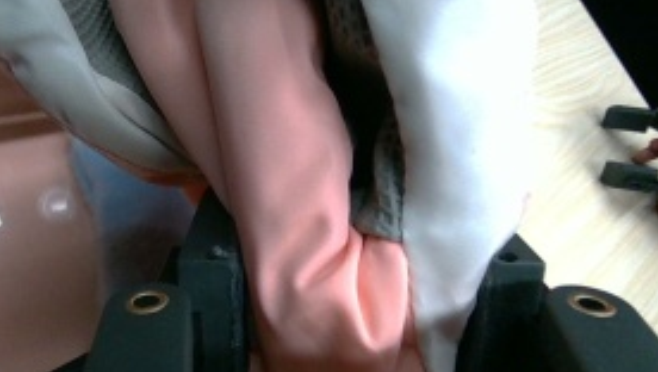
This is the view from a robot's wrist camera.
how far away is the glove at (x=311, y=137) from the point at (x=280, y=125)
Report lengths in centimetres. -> 0.5 centimetres
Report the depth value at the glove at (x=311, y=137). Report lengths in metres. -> That's 0.071 metres.
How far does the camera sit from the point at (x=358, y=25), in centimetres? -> Looks like 6.7 centimetres.
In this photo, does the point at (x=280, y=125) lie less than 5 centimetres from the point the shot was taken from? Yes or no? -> No.
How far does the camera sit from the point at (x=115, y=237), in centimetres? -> Somewhere near 20.4 centimetres.
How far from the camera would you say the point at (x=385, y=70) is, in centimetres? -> I'd estimate 6.5 centimetres.
